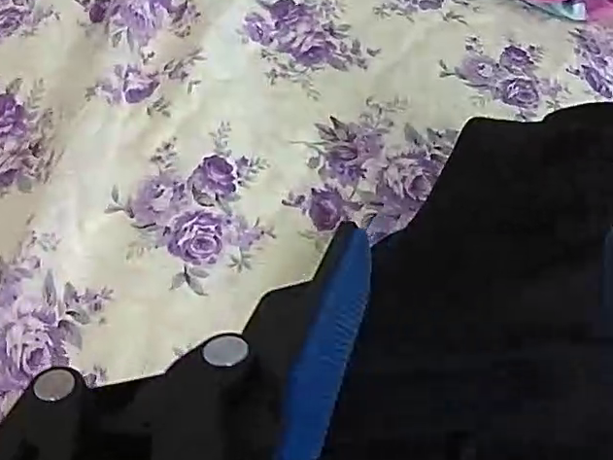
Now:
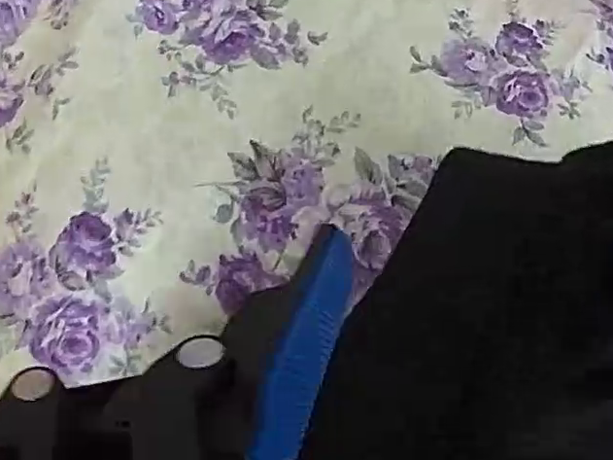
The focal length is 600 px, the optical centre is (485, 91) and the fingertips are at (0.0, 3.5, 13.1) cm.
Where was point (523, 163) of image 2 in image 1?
[520, 125]
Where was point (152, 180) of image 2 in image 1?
[261, 138]
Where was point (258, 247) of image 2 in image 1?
[339, 184]
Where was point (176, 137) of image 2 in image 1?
[277, 112]
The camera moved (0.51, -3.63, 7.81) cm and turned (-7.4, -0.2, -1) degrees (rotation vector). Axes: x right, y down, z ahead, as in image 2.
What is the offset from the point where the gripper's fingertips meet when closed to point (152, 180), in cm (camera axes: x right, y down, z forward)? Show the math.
In image 1: (261, 138)
Lens distortion: significant, but it mostly cancels in the depth
Without the rotation = (261, 138) rotated by (7.4, 0.2, 1) degrees = (264, 56)
Shift in y = 56 − 180 = -124 px
Pixels from centre = 56 − 91 = -35 px
Depth = (focal length × move down − pixels from centre × move ahead) ÷ shift = (600 × (-3.63) − (-35) × 7.81) ÷ (-124) = (-2178 − (-273.35)) ÷ (-124) = -1904.65 ÷ (-124) = 15.4 cm
Right of the camera ≈ -9.7 cm
Down from the camera ≈ 2.6 cm
Offset = (right, down, depth) − fingertips = (-9.7, 2.6, 15.4) − (0.0, 3.5, 13.1) = (-9.7, -0.9, 2.3) cm
Would closing now pinch that exact spot? no
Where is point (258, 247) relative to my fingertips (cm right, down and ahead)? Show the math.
In image 1: (339, 184)
Lens distortion: significant, but it mostly cancels in the depth
Without the rotation = (339, 184) rotated by (7.4, 0.2, 1) degrees = (342, 103)
Shift in y = 103 − 247 = -144 px
Pixels from centre = 103 − 91 = 12 px
Depth = (focal length × move down − pixels from centre × move ahead) ÷ shift = (600 × (-3.63) − 12 × 7.81) ÷ (-144) = (-2178 − 93.72) ÷ (-144) = -2271.72 ÷ (-144) = 15.8 cm
Right of the camera ≈ -6.4 cm
Down from the camera ≈ 4.4 cm
Offset = (right, down, depth) − fingertips = (-6.4, 4.4, 15.8) − (0.0, 3.5, 13.1) = (-6.4, 0.9, 2.7) cm
Would closing now pinch that exact spot? no
